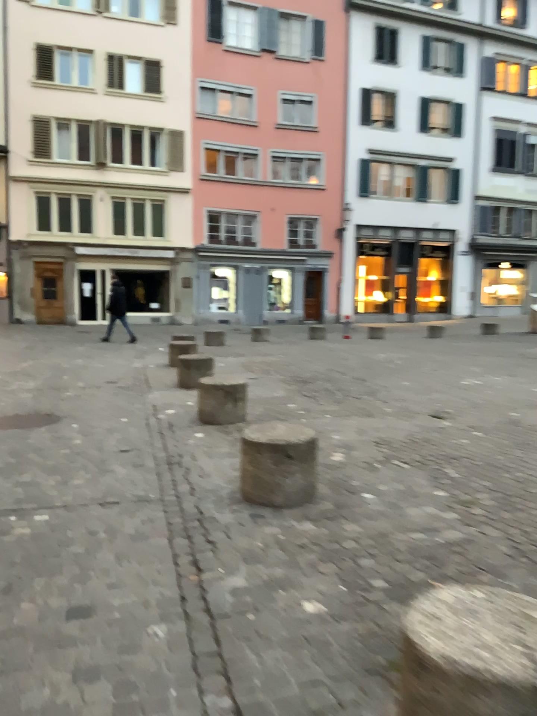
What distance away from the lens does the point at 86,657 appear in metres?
2.14

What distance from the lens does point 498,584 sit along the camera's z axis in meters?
2.67

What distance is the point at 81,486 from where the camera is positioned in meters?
3.95

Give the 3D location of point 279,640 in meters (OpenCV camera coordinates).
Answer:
(0.05, 1.10, 2.27)

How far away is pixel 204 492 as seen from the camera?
155 inches

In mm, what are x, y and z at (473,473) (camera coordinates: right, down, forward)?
(1457, 870, 4258)

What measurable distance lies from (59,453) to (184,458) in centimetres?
99

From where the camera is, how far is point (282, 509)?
3.61 metres

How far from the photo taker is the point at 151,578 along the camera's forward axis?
108 inches

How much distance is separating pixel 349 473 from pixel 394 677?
90.4 inches

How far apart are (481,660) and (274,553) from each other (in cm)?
166

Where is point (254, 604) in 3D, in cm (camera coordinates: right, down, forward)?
(-5, 107, 253)

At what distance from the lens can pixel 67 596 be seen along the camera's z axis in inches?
101

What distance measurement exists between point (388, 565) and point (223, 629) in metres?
0.93

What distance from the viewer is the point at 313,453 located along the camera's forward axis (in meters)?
3.69

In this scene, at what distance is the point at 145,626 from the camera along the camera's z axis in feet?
7.70
